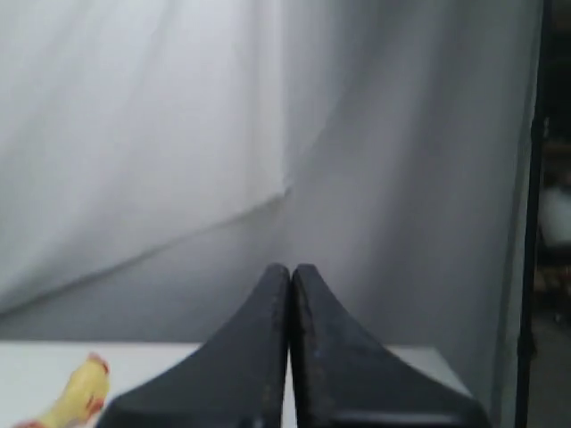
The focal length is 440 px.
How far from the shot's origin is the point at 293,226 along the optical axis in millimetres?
901

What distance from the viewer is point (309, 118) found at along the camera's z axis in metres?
0.856

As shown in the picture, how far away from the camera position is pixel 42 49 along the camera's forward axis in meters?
0.797

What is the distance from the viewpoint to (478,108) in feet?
2.844

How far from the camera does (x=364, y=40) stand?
33.12 inches

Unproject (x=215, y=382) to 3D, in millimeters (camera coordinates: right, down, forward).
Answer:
(-10, 26, 62)

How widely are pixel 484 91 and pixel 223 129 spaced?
0.512 meters

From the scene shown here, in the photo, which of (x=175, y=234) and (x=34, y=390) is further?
(x=175, y=234)

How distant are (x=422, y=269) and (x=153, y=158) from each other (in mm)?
586

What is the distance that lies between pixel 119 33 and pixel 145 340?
613 mm

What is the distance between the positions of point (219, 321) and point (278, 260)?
183 mm

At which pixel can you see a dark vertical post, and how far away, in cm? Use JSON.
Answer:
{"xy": [533, 224], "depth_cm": 87.1}

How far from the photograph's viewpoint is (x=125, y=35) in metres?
0.808

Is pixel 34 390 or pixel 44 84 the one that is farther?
pixel 44 84

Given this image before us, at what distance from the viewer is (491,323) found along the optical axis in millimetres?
924

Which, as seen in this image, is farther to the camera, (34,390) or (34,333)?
(34,333)

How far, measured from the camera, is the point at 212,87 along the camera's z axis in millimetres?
837

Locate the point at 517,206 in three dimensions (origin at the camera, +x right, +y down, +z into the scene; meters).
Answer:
(0.472, 0.021, 0.896)
